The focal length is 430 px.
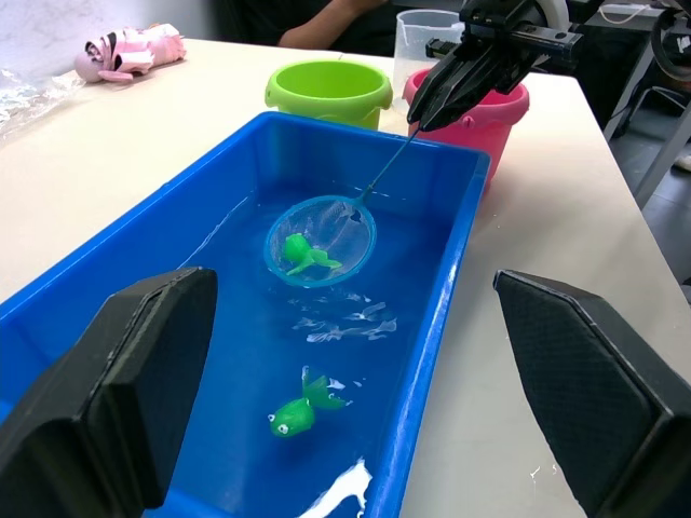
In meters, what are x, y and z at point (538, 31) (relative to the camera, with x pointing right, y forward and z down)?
(0.121, 0.258, -0.142)

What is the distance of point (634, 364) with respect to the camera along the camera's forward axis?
6.1 cm

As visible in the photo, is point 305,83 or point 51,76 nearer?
point 305,83

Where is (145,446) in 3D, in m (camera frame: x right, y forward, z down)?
(-0.030, 0.064, 0.028)

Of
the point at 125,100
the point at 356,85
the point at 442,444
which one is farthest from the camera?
the point at 125,100

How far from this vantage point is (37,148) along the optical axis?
0.49 m

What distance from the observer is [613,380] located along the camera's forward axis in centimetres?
6.2

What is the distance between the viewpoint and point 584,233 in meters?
0.38

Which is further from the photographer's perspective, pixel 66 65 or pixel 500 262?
pixel 66 65

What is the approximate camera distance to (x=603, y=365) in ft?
0.21

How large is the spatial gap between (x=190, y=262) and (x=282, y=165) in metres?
0.12

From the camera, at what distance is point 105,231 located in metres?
0.25

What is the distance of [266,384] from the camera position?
0.24 meters

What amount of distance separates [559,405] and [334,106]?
1.063ft

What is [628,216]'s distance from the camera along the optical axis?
40.4 cm

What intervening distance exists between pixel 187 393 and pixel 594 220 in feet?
1.38

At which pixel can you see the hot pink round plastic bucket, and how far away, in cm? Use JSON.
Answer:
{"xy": [489, 116], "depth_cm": 30.7}

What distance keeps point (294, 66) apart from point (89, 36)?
20.61 inches
